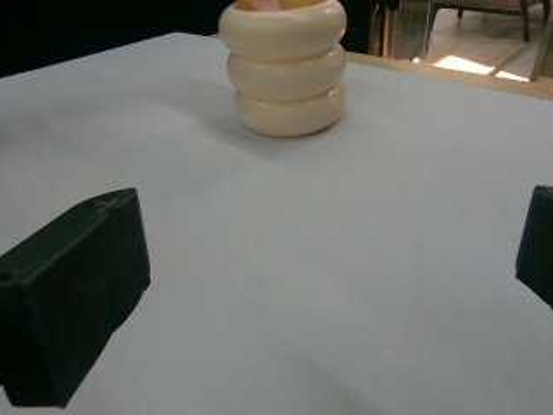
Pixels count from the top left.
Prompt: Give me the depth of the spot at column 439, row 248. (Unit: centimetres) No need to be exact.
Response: Approx. 20 cm

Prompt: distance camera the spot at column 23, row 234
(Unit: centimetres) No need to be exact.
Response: Approx. 26 cm

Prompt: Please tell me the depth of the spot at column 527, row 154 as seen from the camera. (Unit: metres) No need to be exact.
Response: Approx. 0.27 m

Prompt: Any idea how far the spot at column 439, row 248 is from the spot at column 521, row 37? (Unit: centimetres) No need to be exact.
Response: Approx. 351 cm

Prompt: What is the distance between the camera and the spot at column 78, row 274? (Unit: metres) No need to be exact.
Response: Approx. 0.07 m

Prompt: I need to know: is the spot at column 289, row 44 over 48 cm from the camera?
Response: Nope

